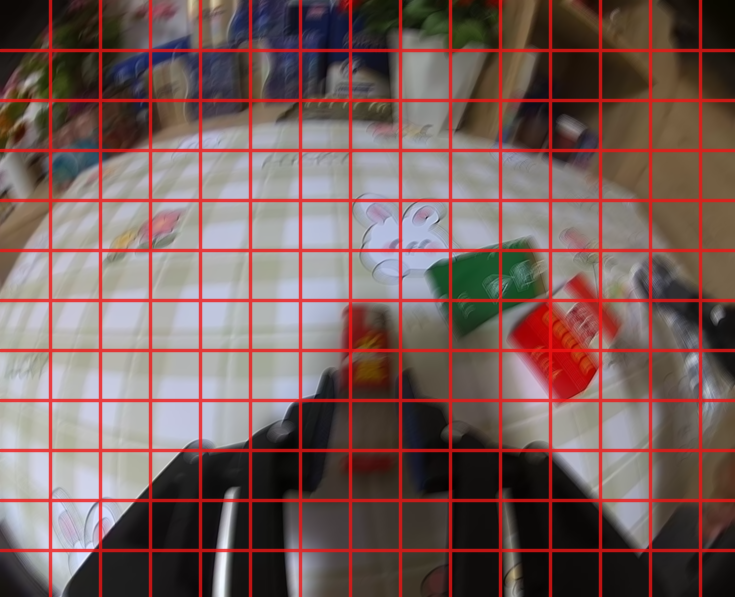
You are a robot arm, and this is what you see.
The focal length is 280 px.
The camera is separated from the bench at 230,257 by 174mm.
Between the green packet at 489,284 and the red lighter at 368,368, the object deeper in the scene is the green packet.
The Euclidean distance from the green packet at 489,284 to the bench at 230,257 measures 164mm.
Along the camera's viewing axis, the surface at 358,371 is 127mm out.
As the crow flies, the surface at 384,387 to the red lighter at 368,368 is 12mm.
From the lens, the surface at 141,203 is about 207mm away.
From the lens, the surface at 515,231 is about 231mm away.
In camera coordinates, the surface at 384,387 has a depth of 124mm.
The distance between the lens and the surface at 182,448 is 102mm.
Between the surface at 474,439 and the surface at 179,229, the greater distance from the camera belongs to the surface at 179,229.
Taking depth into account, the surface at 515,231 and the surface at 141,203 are 371mm apart.
